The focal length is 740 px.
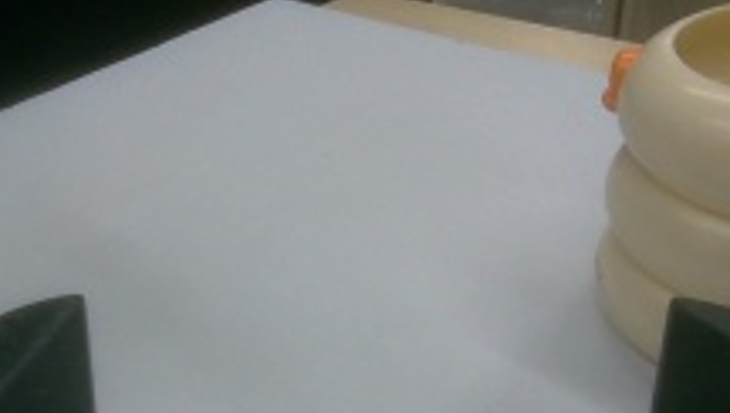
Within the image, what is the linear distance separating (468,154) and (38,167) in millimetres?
245

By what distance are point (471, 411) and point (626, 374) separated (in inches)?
2.18

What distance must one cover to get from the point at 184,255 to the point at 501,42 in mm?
323

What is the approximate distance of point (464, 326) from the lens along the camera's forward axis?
0.281 metres

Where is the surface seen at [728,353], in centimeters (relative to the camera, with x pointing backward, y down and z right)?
(-8.6, 1.7, 4.1)

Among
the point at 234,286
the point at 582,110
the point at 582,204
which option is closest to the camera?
the point at 234,286

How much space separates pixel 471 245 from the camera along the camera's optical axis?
32.4 centimetres

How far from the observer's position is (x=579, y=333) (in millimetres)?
273

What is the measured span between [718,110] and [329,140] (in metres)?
0.240

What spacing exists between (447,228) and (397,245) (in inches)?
1.00

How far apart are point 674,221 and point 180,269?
0.664 ft

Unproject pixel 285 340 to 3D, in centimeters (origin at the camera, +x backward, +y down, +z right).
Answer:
(-28.2, 5.2, -3.1)

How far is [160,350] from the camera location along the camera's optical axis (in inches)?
11.13

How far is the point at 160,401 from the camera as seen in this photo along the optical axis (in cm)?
25.9

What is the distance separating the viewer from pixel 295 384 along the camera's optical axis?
26.2cm

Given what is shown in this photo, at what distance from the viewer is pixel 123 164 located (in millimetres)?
414

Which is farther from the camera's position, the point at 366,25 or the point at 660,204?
the point at 366,25

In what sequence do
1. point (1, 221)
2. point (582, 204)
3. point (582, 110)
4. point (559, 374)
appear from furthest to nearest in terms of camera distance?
point (582, 110) > point (1, 221) > point (582, 204) > point (559, 374)

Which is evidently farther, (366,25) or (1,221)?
(366,25)

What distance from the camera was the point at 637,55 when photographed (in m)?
0.245

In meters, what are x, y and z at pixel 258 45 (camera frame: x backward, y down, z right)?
(-0.544, -0.115, -0.078)

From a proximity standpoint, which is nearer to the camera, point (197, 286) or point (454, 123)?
point (197, 286)

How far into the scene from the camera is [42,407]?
0.247 feet
